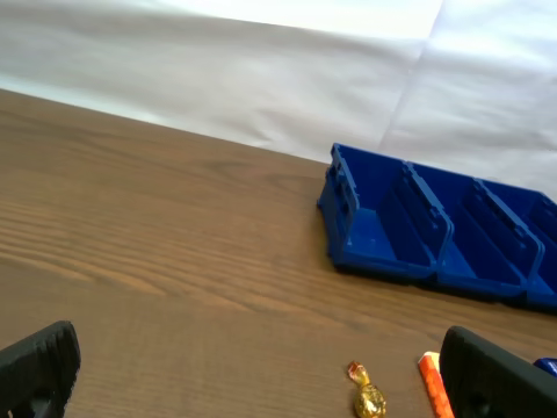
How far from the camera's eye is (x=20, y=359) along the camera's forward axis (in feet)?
0.25

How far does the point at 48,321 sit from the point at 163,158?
0.29 metres

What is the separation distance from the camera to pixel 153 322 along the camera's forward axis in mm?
285

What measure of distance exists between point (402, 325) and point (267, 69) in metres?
0.38

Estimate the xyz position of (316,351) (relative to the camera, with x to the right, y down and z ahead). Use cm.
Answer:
(3.0, 11.5, 30.6)

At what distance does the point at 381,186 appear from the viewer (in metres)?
0.50

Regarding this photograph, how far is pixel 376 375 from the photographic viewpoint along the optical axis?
30.3 centimetres

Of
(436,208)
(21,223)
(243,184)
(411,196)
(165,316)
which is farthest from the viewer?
(243,184)

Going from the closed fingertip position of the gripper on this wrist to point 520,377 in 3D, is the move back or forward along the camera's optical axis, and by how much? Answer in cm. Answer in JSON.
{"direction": "back", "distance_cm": 2.6}

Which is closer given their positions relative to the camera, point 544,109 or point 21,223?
point 21,223

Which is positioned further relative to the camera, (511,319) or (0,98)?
(0,98)

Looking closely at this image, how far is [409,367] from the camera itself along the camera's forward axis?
318mm

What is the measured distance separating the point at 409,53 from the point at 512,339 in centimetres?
37.5

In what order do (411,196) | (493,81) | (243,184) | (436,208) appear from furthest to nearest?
(493,81)
(243,184)
(411,196)
(436,208)

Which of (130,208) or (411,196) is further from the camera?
(411,196)

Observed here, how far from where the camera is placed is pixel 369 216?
1.662 feet

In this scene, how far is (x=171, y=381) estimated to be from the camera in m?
0.25

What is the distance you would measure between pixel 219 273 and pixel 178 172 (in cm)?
18.8

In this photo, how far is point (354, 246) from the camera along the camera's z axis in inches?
17.39

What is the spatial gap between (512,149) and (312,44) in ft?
1.17

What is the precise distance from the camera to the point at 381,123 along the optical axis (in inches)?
22.95

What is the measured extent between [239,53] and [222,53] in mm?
25

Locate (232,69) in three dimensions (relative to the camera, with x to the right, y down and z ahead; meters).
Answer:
(-0.067, -0.203, 0.543)

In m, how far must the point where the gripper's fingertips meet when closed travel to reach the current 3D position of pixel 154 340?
0.20

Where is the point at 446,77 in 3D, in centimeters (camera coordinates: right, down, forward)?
(23.6, -18.7, 54.8)

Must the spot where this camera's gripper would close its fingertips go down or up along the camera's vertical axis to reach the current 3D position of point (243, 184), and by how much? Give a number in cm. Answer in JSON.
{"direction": "up", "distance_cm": 7.0}

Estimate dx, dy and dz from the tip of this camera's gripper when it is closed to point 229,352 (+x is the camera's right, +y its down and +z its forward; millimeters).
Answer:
(-31, 72, 186)
